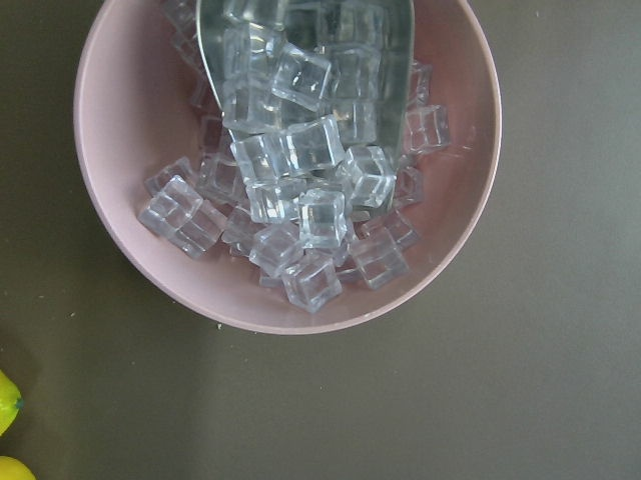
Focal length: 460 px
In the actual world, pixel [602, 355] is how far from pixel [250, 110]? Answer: Around 0.308m
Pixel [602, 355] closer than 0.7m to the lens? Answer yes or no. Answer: Yes
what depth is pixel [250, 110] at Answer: Around 0.225m
